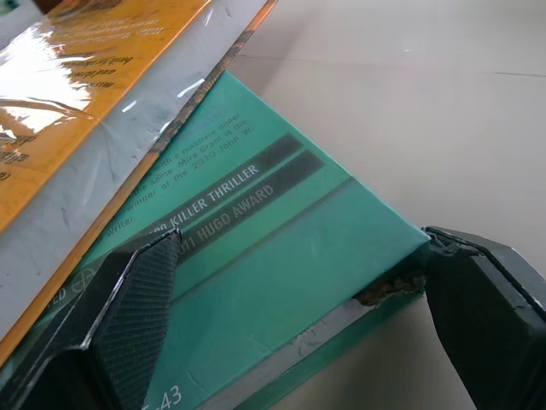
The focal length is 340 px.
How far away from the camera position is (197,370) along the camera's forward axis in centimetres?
8.3

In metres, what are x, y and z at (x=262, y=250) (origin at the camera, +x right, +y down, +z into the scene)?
(-0.002, 0.013, 0.098)

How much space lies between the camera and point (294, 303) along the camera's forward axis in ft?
0.280

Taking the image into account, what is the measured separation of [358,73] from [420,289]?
0.132 m

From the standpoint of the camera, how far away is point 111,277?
0.226 feet

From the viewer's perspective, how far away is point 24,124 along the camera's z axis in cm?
13.4

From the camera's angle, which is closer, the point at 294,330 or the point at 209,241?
the point at 294,330

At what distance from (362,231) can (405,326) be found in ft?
0.105

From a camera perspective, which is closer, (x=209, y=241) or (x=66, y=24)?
(x=209, y=241)

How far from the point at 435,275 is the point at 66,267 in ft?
0.355

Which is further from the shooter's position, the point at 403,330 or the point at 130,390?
the point at 403,330

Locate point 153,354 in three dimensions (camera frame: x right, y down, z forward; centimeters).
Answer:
(-2.6, 3.4, 7.5)

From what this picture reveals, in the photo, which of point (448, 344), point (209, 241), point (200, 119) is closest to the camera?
point (448, 344)

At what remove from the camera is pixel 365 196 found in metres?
0.097

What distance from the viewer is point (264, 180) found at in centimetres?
11.3

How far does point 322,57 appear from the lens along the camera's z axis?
20.1cm

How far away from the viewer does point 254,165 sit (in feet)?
0.389

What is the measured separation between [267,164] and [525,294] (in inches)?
3.13

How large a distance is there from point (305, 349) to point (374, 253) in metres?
0.031

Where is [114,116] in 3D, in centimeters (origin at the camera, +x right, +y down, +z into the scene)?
(-5.7, -3.3, 12.4)

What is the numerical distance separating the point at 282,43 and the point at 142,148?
140mm

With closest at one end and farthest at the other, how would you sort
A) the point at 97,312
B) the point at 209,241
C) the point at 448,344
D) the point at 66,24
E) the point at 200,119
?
1. the point at 97,312
2. the point at 448,344
3. the point at 209,241
4. the point at 200,119
5. the point at 66,24

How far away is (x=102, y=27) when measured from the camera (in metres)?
0.168
